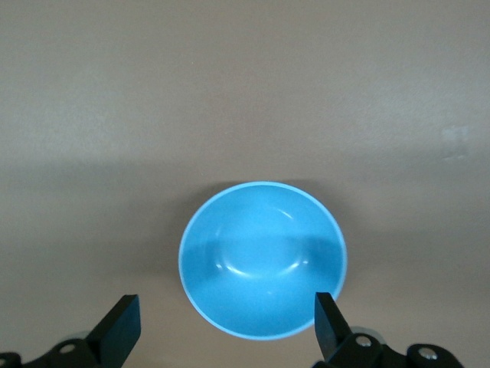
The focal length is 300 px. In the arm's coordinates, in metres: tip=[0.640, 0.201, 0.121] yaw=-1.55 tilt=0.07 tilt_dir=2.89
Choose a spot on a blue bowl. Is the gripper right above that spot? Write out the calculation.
Blue bowl: pixel (262, 247)
Going straight down, the gripper lands at: (238, 234)
Gap right in the picture ≈ 0.022 m
Gap up in the picture ≈ -0.013 m
Picture right, in the arm's axes = (cos(yaw), sin(yaw)) = (cos(-1.55), sin(-1.55)) = (0.021, -1.000)
Picture up, in the arm's axes = (-sin(yaw), cos(yaw)) = (1.000, 0.021)
Move = gap right * picture right + gap up * picture up = 0.022 * (0.021, -1.000) + (-0.013) * (1.000, 0.021) = (-0.013, -0.022) m
New position = tip + move = (0.640, 0.201) + (-0.013, -0.022) = (0.627, 0.179) m
Distance to move = sqrt((-0.013)^2 + (-0.022)^2) = 0.026 m
Lined up (within 0.02 m)? 0.026 >= 0.02, so no
